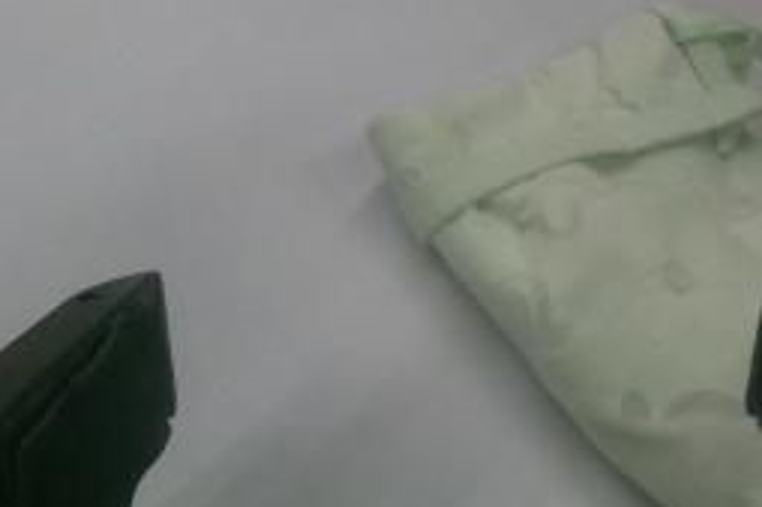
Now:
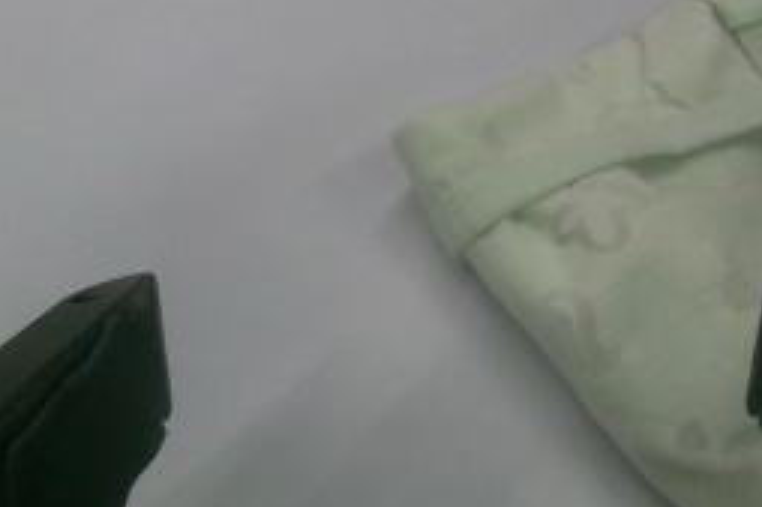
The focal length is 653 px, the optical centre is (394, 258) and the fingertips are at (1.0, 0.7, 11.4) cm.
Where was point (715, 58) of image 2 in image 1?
[665, 67]
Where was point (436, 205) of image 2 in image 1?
[406, 194]
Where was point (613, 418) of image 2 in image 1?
[565, 389]
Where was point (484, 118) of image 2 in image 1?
[453, 114]
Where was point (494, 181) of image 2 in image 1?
[461, 173]
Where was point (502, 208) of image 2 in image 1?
[467, 197]
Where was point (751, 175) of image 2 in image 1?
[696, 173]
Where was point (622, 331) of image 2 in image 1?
[574, 310]
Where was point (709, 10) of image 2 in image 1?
[661, 23]
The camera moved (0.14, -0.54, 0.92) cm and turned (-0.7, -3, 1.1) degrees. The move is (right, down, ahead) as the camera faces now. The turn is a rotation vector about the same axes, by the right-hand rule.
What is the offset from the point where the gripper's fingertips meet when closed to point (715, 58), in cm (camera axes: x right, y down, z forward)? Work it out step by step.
Match in image 1: (665, 67)
Lens distortion: small
Without the rotation = (665, 67) rotated by (0.7, 3, -1.1) degrees = (703, 48)
Shift in x = 703 - 715 = -12 px
Pixels from centre = 703 - 394 = 309 px
Depth = (focal length · move right - pixels from centre · move ahead) / shift = (653 · 0.14 - 309 · 0.92) / (-12) = (91.42 - 284.28) / (-12) = -192.86 / (-12) = 16.1 cm
Right of the camera = (x - centre x) · depth / focal length = (715 - 394) · 16.1 / 653 = 7.9 cm
Down from the camera = (y - centre y) · depth / focal length = (58 - 258) · 16.1 / 653 = -4.9 cm
Offset = (right, down, depth) - fingertips = (7.9, -4.9, 16.1) - (1.0, 0.7, 11.4) = (6.9, -5.6, 4.7) cm
Between the fingers? no
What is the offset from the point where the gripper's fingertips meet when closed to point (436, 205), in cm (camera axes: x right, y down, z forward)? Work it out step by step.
Match in image 1: (406, 194)
Lens distortion: small
Without the rotation = (406, 194) rotated by (0.7, 3, -1.1) degrees = (439, 185)
Shift in y = 185 - 205 = -20 px
Pixels from centre = 185 - 258 = -73 px
Depth = (focal length · move down - pixels from centre · move ahead) / shift = (653 · (-0.54) - (-73) · 0.92) / (-20) = (-352.62 - (-67.16)) / (-20) = -285.46 / (-20) = 14.3 cm
Right of the camera = (x - centre x) · depth / focal length = (436 - 394) · 14.3 / 653 = 0.9 cm
Down from the camera = (y - centre y) · depth / focal length = (205 - 258) · 14.3 / 653 = -1.2 cm
Offset = (right, down, depth) - fingertips = (0.9, -1.2, 14.3) - (1.0, 0.7, 11.4) = (-0.1, -1.9, 2.9) cm
Between the fingers? no
